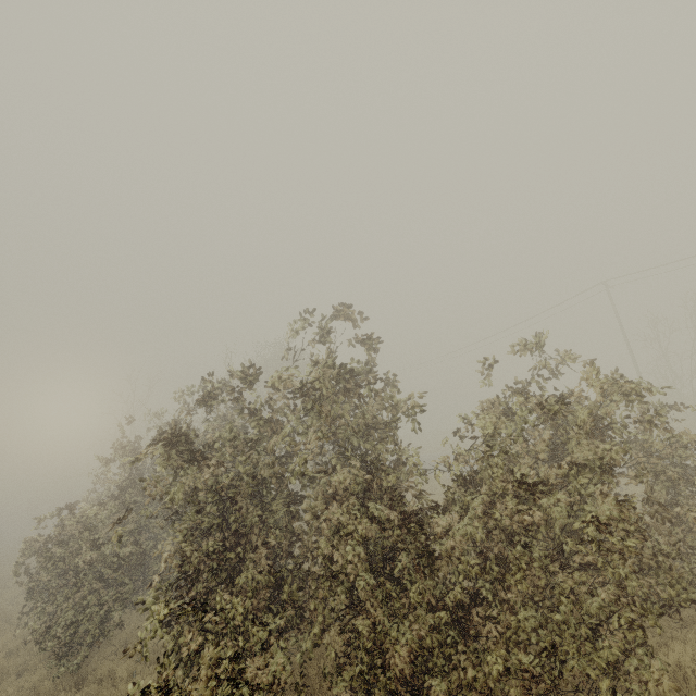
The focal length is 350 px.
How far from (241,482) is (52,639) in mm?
7318

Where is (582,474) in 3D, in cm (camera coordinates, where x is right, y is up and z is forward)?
(331, -179, 492)

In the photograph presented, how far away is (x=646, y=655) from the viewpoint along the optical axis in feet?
13.8

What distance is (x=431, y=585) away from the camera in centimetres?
561

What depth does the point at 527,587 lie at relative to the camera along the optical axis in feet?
15.8

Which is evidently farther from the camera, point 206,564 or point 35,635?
point 35,635

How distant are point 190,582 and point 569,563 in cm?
635

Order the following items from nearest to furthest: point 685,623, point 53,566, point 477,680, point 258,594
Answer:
1. point 477,680
2. point 258,594
3. point 685,623
4. point 53,566

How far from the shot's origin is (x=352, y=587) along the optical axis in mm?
5840

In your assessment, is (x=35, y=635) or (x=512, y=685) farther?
(x=35, y=635)

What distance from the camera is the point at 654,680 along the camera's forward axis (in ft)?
12.9

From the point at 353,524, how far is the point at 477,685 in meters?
2.46

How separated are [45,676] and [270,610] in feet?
25.5

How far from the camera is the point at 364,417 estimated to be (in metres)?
7.36

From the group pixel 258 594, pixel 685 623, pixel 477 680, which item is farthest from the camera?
pixel 685 623

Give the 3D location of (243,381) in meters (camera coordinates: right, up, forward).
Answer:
(-2.17, -0.68, 7.18)

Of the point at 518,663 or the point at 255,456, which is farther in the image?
the point at 255,456

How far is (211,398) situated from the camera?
764cm

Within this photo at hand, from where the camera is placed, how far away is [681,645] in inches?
219

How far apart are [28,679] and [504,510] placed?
13301 mm

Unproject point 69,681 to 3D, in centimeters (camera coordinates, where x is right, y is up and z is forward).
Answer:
(-706, -843, 880)

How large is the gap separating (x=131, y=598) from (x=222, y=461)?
7077 millimetres
